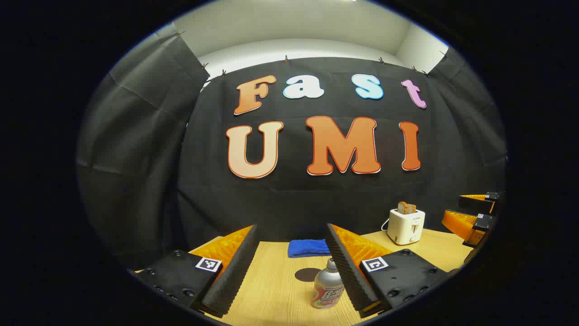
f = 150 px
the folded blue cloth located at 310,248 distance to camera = 46.3 cm.
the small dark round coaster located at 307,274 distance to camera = 31.4 cm.
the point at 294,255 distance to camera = 44.2 cm.
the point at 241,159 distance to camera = 63.7 cm.
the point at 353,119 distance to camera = 62.1 cm.
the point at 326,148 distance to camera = 61.0 cm.
